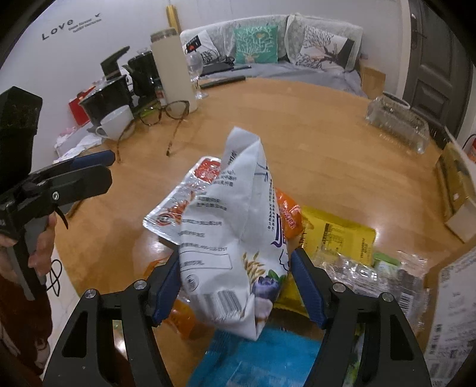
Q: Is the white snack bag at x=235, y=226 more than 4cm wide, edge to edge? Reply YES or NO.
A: YES
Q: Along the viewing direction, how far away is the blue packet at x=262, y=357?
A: About 7.5cm.
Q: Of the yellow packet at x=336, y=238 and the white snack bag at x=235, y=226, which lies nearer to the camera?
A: The white snack bag is nearer the lens.
